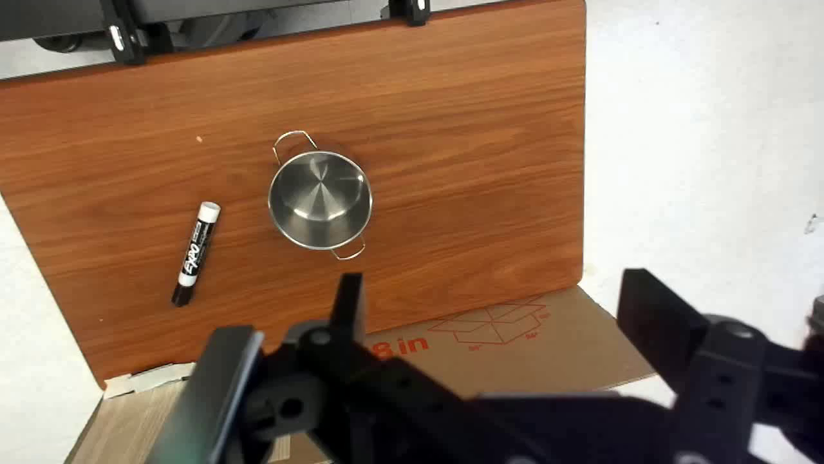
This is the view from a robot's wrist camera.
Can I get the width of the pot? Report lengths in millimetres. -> 100 mm
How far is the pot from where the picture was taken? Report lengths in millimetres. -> 489 mm
